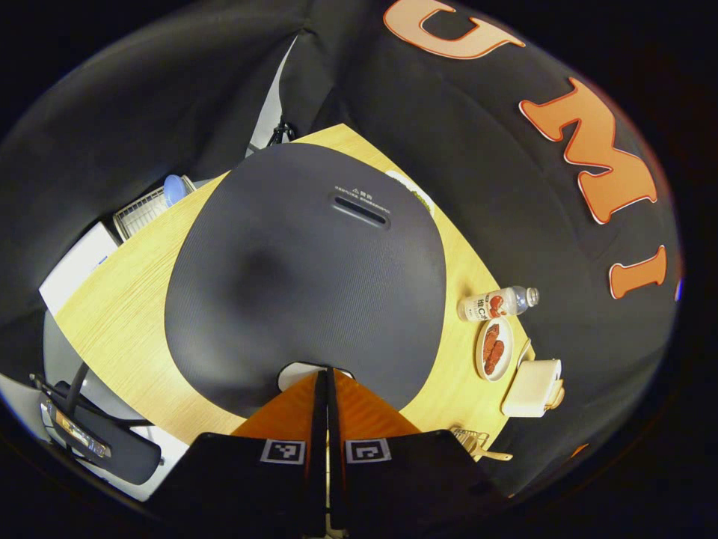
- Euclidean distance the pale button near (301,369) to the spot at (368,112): 71 cm
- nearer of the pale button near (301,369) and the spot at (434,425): the pale button near (301,369)
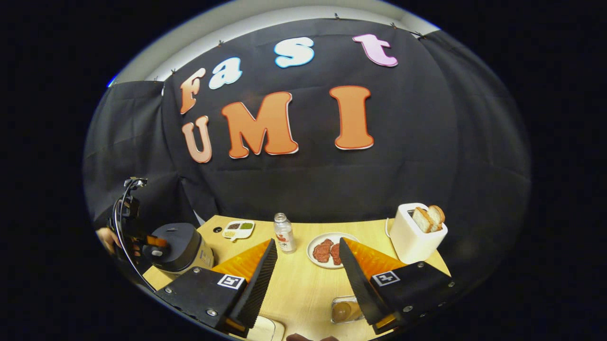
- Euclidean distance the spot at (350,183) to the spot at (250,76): 76 cm
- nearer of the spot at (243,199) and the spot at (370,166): the spot at (370,166)
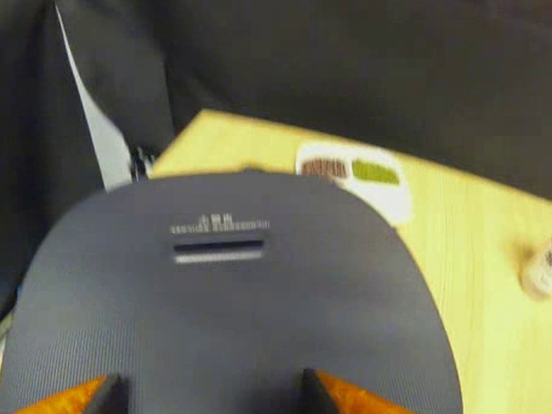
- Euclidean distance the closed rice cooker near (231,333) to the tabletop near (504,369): 34 cm
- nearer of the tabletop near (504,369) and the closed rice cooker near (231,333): the closed rice cooker
